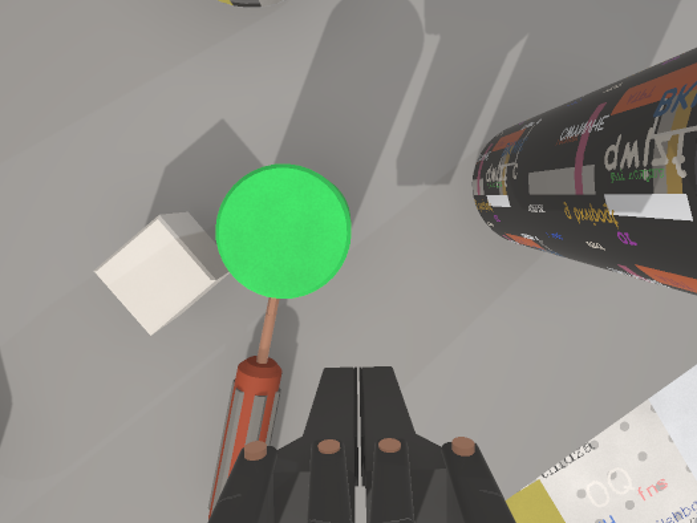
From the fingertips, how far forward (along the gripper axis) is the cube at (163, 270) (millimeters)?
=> 22 millimeters along the approach axis.
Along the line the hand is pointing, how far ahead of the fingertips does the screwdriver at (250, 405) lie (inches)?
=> Around 1.4 inches to go.
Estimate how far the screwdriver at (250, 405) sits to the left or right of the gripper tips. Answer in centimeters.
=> From here, 4.3 centimeters left.
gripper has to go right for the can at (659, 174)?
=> yes
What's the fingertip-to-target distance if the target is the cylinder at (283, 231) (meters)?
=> The cylinder at (283, 231) is 0.055 meters away.
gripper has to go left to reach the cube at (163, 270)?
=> yes
